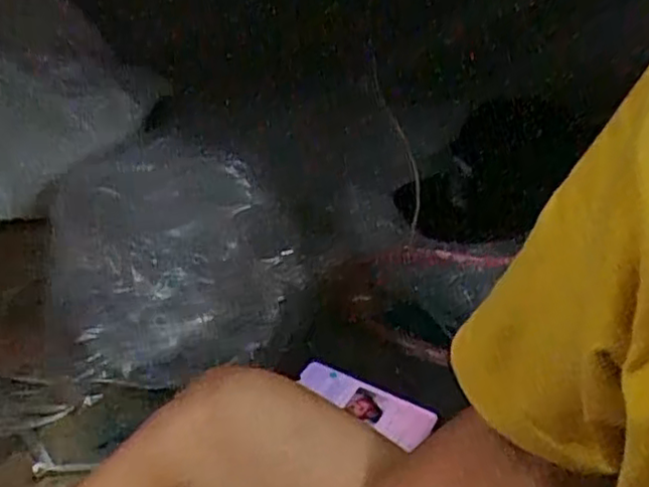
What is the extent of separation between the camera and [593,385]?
300mm

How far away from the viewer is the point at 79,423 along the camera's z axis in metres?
0.707

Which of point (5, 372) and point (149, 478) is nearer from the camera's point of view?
point (149, 478)

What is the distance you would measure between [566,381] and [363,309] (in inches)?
18.58

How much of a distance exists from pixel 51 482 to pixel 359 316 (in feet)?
1.188

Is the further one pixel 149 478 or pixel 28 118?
pixel 28 118

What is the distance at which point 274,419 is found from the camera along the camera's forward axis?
0.495 meters

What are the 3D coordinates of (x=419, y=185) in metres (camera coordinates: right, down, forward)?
(0.101, -0.062, 0.752)

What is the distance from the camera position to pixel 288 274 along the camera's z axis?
29.43 inches

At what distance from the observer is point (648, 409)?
0.273 meters

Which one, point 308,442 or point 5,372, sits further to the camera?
point 5,372

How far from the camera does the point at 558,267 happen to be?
342 mm

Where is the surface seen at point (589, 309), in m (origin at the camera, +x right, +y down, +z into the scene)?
(0.122, 0.030, 0.328)

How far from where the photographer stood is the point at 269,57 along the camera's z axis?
56.2 centimetres

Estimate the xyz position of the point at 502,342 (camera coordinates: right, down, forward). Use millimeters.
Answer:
(90, 50, 358)

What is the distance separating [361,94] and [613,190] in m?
0.352

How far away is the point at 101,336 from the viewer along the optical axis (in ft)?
2.359

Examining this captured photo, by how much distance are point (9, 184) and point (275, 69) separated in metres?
0.466

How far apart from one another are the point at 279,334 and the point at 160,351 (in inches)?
5.16

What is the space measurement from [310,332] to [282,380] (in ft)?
0.838

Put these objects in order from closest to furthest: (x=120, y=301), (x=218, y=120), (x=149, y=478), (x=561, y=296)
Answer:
(x=561, y=296), (x=149, y=478), (x=218, y=120), (x=120, y=301)

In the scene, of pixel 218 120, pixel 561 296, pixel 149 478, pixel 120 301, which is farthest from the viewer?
pixel 120 301

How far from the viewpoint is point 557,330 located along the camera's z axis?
13.36 inches
